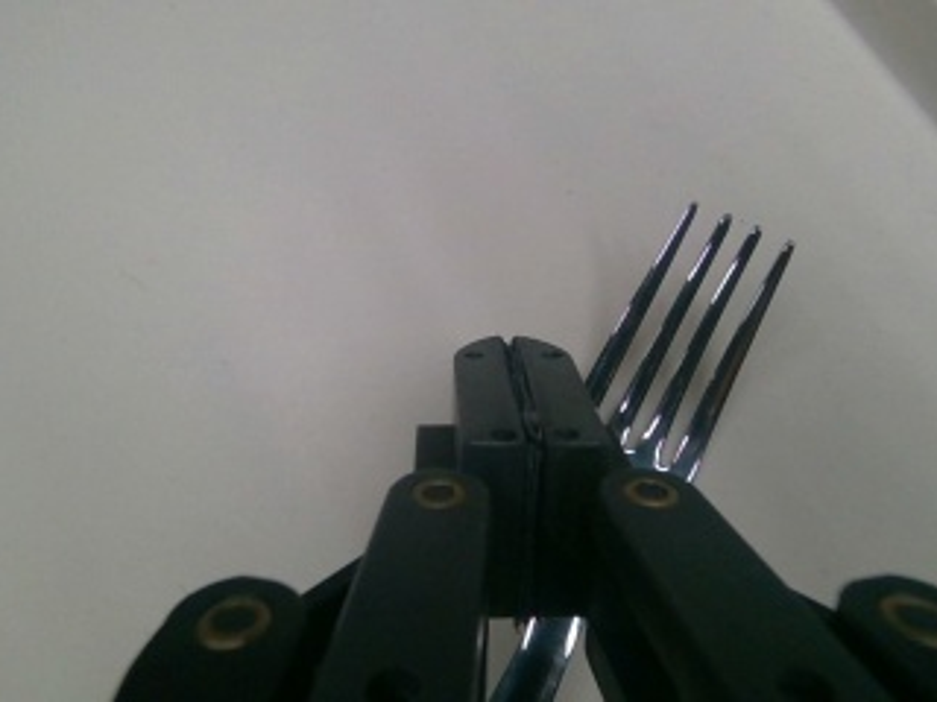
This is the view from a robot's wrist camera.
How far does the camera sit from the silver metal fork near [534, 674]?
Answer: 106 millimeters
